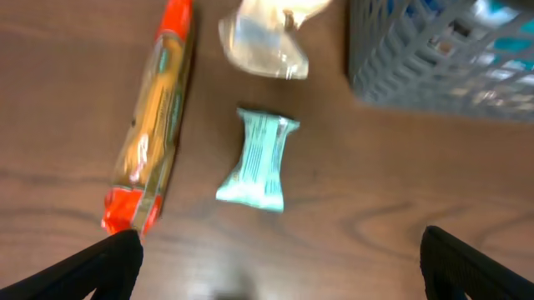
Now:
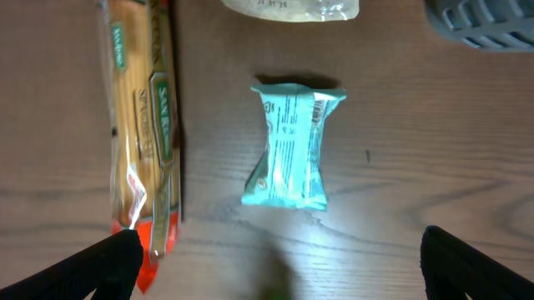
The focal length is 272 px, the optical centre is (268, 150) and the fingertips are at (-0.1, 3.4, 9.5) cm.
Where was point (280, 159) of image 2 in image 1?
[252, 158]
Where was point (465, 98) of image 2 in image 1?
[379, 139]
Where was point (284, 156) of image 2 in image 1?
[255, 156]
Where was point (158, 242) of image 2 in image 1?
[141, 216]
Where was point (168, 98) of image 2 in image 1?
[180, 105]
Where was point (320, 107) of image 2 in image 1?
[282, 127]
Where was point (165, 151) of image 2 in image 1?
[169, 138]
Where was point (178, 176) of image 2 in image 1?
[169, 167]
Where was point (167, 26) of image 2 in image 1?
[189, 66]
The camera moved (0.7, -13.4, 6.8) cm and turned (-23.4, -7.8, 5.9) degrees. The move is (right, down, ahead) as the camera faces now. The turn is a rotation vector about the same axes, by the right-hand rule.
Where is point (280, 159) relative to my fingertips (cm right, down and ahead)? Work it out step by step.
Same point in image 1: (252, 158)
Lens distortion: small
Without the rotation = (252, 158) rotated by (23.4, 7.8, -5.9) degrees = (285, 41)
Parallax in y = 41 - 159 = -118 px
Pixels from centre = 41 - 150 = -109 px
Depth = (focal length * move down - pixels from centre * move ahead) / parallax = (272 * (-13.4) - (-109) * 6.8) / (-118) = (-3644.8 - (-741.2)) / (-118) = -2903.6 / (-118) = 24.6 cm
Right of the camera = (x - centre x) * depth / focal length = (280 - 268) * 24.6 / 272 = 1.1 cm
Down from the camera = (y - centre y) * depth / focal length = (159 - 150) * 24.6 / 272 = 0.8 cm
Offset = (right, down, depth) - fingertips = (1.1, 0.8, 24.6) - (-0.1, 3.4, 9.5) = (1.2, -2.6, 15.1) cm
Between the fingers? no
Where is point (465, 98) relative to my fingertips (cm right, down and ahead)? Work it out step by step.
Same point in image 1: (379, 139)
Lens distortion: small
Without the rotation = (379, 139) rotated by (23.4, 7.8, -5.9) degrees = (434, -3)
Parallax in y = -3 - 98 = -101 px
Pixels from centre = -3 - 150 = -153 px
Depth = (focal length * move down - pixels from centre * move ahead) / parallax = (272 * (-13.4) - (-153) * 6.8) / (-101) = (-3644.8 - (-1040.4)) / (-101) = -2604.4 / (-101) = 25.8 cm
Right of the camera ~ 19.0 cm
Down from the camera ~ -5.0 cm
Offset = (right, down, depth) - fingertips = (19.0, -5.0, 25.8) - (-0.1, 3.4, 9.5) = (19.1, -8.4, 16.3) cm
Between the fingers? no
